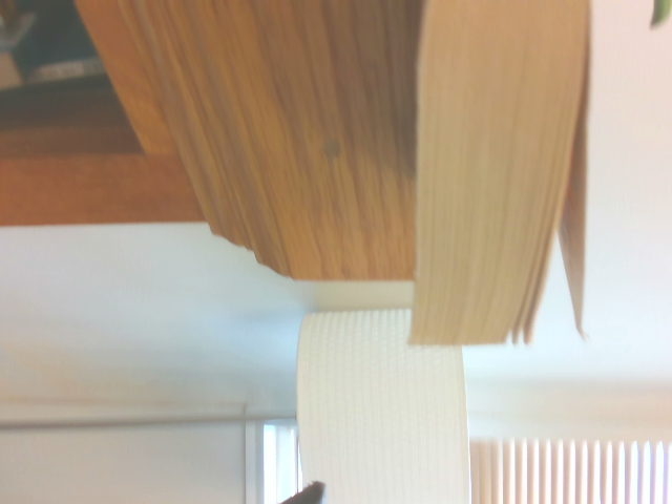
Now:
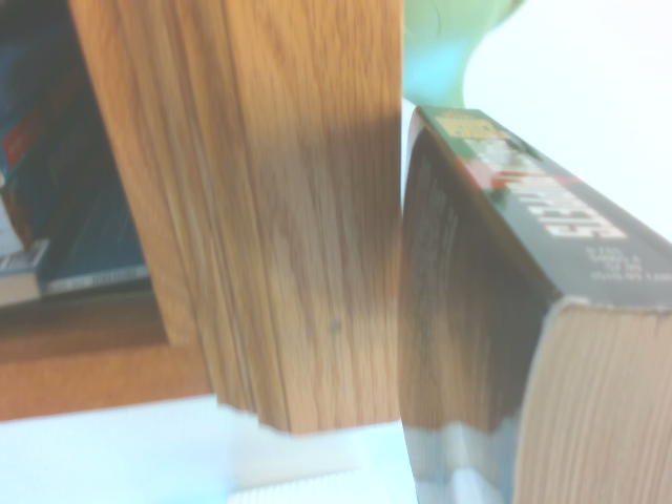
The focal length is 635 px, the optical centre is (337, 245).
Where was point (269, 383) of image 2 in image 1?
[259, 214]
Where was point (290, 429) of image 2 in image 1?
[290, 274]
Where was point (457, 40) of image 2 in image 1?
out of view
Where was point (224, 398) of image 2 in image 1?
[217, 228]
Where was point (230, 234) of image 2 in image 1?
[177, 3]
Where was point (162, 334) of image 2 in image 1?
[135, 141]
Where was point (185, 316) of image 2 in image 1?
[155, 120]
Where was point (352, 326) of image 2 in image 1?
[354, 150]
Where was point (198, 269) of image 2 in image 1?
[154, 55]
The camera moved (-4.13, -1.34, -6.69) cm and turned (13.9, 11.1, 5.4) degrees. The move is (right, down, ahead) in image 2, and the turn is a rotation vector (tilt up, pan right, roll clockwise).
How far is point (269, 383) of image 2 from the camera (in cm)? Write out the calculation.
Same point in image 1: (259, 214)
Lens distortion: small
With the camera's turn undone = (259, 214) rotated by (-13.9, -11.1, -5.4) degrees = (131, 386)
Shift in x = 131 - 269 = -138 px
Pixels from centre = 131 - 337 = -206 px
Depth = (focal length × move right - pixels from centre × move ahead) / shift = (635 × (-4.13) - (-206) × (-6.69)) / (-138) = (-2622.55 - 1378.14) / (-138) = -4000.69 / (-138) = 29.0 cm
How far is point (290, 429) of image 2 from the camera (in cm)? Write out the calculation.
Same point in image 1: (290, 274)
Lens distortion: small
With the camera's turn undone = (290, 274) rotated by (-13.9, -11.1, -5.4) degrees = (168, 448)
Shift in x = 168 - 290 = -122 px
Pixels from centre = 168 - 337 = -169 px
Depth = (focal length × move right - pixels from centre × move ahead) / shift = (635 × (-4.13) - (-169) × (-6.69)) / (-122) = (-2622.55 - 1130.61) / (-122) = -3753.16 / (-122) = 30.8 cm
